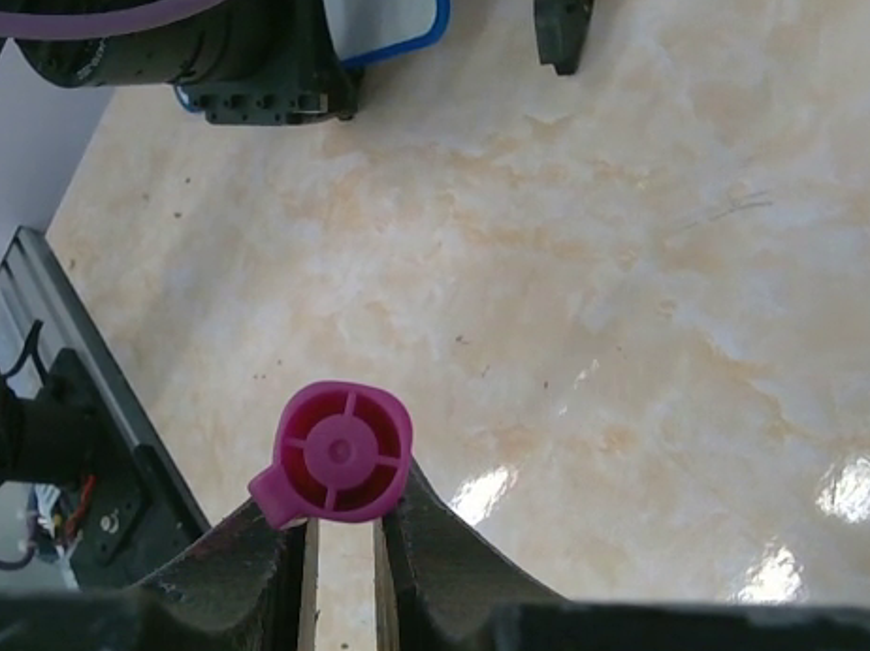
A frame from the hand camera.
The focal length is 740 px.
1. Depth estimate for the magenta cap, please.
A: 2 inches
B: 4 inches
B
